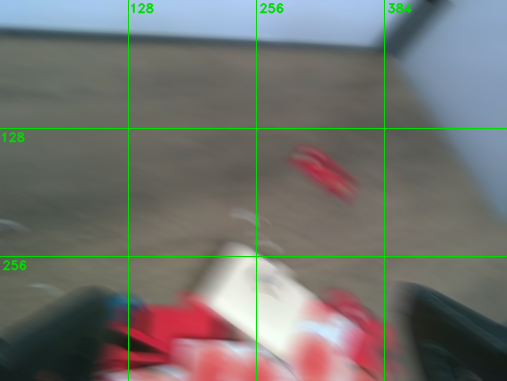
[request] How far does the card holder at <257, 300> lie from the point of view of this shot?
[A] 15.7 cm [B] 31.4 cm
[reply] [B] 31.4 cm
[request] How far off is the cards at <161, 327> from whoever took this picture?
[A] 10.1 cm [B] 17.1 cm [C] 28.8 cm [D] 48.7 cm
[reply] [C] 28.8 cm
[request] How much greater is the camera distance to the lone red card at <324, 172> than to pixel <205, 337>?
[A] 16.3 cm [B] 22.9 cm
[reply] [A] 16.3 cm
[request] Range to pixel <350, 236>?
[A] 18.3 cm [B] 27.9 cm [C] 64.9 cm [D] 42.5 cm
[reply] [D] 42.5 cm
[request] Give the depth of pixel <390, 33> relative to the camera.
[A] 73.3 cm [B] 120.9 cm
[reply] [A] 73.3 cm
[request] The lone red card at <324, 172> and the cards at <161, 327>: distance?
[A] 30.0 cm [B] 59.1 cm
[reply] [A] 30.0 cm
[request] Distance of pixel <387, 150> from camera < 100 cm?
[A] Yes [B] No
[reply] [A] Yes
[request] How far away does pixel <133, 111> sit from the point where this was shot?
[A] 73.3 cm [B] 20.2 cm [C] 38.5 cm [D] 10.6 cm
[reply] [C] 38.5 cm
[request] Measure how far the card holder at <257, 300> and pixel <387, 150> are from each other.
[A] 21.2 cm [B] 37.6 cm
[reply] [B] 37.6 cm
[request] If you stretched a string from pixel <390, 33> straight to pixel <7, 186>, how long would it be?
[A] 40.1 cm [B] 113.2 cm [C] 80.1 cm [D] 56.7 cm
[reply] [C] 80.1 cm
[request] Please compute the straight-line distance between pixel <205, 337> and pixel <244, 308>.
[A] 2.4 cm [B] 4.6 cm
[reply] [B] 4.6 cm
